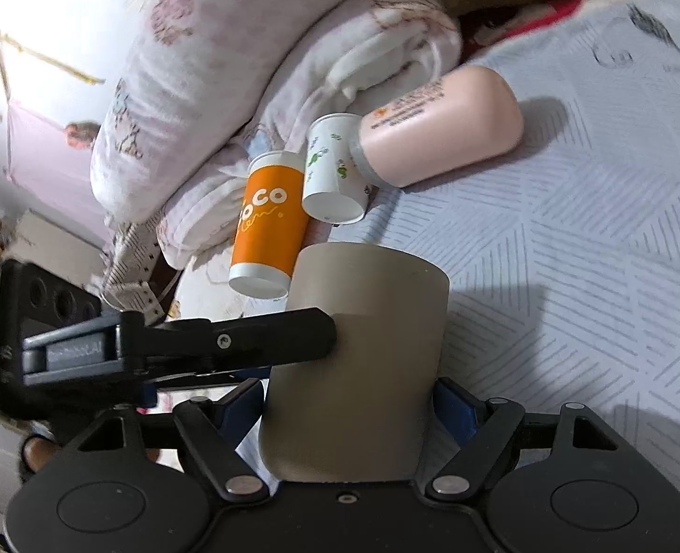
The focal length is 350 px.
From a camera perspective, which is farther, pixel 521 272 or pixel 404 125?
pixel 404 125

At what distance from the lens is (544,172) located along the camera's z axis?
17.5 cm

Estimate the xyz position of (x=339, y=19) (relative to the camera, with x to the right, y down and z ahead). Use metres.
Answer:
(-0.002, -0.271, 0.295)

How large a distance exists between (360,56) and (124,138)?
363 millimetres

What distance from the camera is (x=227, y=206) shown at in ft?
1.694

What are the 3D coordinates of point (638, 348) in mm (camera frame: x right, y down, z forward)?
(122, 26, 101)

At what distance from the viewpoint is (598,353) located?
4.54 inches

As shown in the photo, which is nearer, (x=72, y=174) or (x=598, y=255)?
(x=598, y=255)

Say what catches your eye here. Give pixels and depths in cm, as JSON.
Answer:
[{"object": "orange cup", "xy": [267, 223], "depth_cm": 32.2}, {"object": "rolled floral blanket", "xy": [267, 82], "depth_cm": 38.5}, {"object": "taupe cup", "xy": [361, 369], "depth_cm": 11.3}, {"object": "pink tumbler", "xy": [441, 127], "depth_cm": 19.3}, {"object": "white cup", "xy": [336, 176], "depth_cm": 26.9}]

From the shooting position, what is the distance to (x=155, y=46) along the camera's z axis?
30.3cm

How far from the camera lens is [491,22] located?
330mm

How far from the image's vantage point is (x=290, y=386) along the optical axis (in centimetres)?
11.7

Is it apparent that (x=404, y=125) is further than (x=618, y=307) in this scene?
Yes

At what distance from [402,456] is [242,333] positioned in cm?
7.2

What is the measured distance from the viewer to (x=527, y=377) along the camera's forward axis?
136 mm

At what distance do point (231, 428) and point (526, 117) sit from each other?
0.829 ft

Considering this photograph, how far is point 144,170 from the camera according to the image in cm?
45.8

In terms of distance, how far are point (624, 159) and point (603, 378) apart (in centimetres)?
11.9
